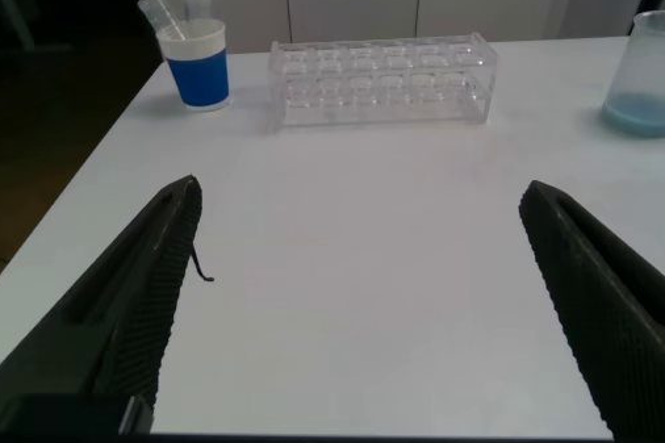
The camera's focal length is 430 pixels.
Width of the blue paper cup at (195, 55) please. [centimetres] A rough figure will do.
Approximately 6 cm.
